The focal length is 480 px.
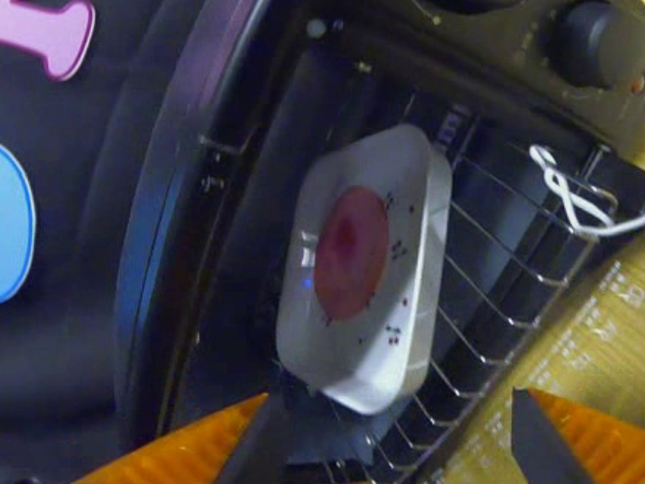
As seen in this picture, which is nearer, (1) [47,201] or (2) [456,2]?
(2) [456,2]

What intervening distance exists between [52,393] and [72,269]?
290mm

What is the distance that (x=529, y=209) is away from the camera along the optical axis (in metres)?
0.192

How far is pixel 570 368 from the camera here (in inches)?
8.06

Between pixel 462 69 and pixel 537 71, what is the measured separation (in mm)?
30

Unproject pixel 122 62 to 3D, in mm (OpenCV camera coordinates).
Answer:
(-277, -263, 562)

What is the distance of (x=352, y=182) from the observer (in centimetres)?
25.5

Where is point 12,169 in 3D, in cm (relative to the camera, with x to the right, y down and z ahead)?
(-45.0, -10.4, 57.7)

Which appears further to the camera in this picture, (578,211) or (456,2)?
(578,211)

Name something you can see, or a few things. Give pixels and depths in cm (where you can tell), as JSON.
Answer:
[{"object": "white plate", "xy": [368, 267], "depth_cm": 22.9}, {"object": "wire rack", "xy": [506, 245]}]

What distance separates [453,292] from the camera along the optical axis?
23.0 cm

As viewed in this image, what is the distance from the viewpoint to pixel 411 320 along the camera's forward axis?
196 millimetres

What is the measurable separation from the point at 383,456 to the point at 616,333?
0.152 metres

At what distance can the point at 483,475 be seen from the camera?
23.6cm

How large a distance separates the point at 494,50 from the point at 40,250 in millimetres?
708

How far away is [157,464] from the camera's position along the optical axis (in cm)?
10.7

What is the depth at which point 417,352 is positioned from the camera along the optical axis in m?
0.196
